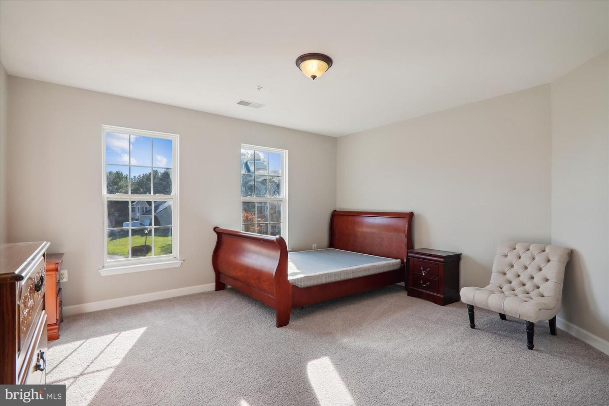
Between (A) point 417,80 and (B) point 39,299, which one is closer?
(B) point 39,299

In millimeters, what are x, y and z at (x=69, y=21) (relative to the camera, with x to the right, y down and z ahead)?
(-1628, -1258, 2137)

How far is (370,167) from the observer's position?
5.09 m

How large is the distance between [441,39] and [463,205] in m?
2.22

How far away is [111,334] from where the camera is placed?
9.17 ft

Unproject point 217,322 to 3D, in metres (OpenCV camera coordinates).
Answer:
(-0.87, 1.20, 3.10)

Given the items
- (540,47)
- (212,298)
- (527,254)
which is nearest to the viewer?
(540,47)

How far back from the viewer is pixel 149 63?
2.74m

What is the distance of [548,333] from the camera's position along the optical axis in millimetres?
2840

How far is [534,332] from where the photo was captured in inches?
114

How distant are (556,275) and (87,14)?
420cm

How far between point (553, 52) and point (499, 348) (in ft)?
8.17

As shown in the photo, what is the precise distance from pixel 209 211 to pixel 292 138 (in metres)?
1.84

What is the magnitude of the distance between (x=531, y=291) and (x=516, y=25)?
228cm

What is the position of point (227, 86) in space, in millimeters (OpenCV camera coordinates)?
(-816, -1236, 3270)

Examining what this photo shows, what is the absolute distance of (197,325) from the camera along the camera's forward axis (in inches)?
118

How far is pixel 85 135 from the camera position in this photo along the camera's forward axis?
11.0 feet

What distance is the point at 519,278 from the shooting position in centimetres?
304

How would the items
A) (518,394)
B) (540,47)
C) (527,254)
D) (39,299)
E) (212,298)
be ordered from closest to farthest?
(39,299) → (518,394) → (540,47) → (527,254) → (212,298)

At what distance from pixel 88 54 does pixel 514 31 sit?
3355mm

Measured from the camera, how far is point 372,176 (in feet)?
16.6

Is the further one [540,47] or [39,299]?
[540,47]

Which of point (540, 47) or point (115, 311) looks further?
point (115, 311)
